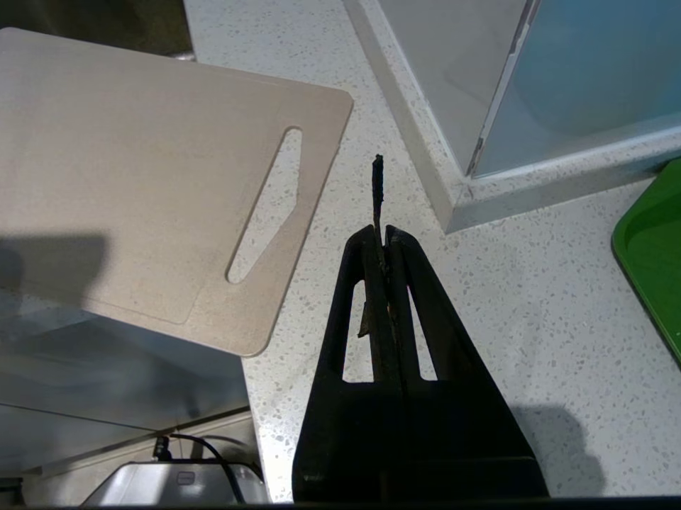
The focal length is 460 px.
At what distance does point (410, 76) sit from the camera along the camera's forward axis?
34.0cm

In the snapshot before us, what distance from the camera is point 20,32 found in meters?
0.46

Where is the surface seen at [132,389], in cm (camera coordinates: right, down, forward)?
(-29.1, 18.9, 63.7)

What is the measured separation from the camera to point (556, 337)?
0.31m

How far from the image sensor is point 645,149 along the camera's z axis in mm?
325

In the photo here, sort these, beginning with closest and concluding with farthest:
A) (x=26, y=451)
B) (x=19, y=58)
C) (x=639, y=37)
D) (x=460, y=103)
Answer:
(x=639, y=37), (x=460, y=103), (x=19, y=58), (x=26, y=451)

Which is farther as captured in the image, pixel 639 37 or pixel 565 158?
pixel 565 158

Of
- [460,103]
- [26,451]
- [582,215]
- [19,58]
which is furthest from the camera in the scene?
[26,451]

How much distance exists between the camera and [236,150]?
0.38 metres

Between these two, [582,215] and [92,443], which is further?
[92,443]

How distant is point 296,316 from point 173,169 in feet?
0.55

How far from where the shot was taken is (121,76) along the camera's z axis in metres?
0.43

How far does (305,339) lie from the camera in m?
0.31

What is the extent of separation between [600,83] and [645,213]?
0.13 meters

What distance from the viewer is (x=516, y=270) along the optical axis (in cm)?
33.1

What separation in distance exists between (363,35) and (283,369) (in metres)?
0.29

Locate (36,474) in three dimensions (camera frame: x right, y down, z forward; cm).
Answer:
(-72.7, 52.5, 108.3)

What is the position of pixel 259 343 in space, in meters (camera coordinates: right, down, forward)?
(-0.055, 0.060, 0.311)

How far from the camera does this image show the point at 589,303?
320mm

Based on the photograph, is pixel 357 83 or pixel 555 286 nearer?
pixel 555 286

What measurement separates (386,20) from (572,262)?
0.776ft

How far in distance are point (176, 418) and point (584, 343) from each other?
31.80 inches

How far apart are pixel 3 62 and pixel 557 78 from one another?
49.4 centimetres
